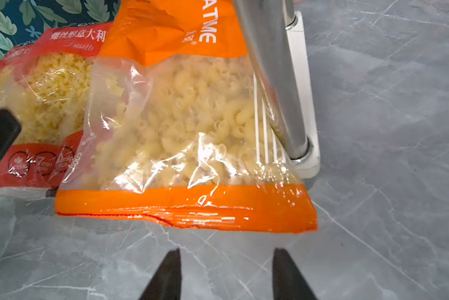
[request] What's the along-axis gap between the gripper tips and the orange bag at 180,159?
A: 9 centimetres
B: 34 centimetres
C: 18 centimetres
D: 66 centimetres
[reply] A
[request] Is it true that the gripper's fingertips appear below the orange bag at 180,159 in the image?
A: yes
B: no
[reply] A
